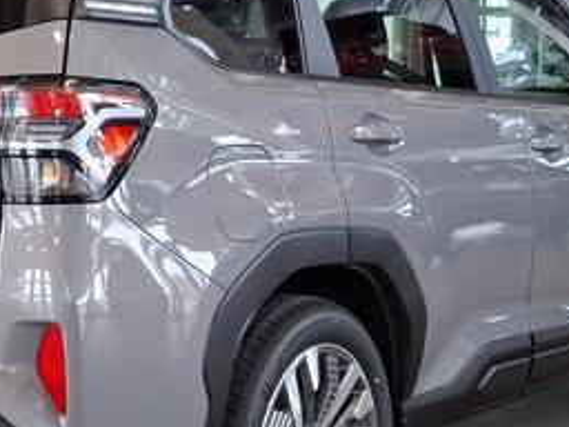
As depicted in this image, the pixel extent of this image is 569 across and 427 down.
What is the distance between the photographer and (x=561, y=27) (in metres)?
4.24

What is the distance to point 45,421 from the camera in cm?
230

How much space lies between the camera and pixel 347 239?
2.91 m

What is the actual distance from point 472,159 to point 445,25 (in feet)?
1.28

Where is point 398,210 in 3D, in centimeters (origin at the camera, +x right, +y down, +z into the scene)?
(25, -1, 310)

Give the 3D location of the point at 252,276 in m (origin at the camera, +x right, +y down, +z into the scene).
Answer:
(-0.06, 0.12, 2.62)

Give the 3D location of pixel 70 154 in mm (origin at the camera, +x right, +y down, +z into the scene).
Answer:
(-361, -100, 2277)

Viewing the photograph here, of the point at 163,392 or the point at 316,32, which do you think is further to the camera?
the point at 316,32

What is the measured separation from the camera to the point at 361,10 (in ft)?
10.6

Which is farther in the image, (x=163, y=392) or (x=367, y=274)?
(x=367, y=274)

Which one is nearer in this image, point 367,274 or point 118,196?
point 118,196

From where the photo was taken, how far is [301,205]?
2768 mm

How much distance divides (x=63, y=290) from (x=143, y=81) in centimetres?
42

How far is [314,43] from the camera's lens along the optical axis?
301 centimetres

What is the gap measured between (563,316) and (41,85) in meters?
2.10

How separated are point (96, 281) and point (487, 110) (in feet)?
5.07

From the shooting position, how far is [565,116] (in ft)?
13.1

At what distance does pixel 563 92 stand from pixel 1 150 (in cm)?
228

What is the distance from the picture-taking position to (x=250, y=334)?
2743 millimetres

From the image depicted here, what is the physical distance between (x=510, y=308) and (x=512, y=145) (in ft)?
1.39

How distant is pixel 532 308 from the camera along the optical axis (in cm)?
376
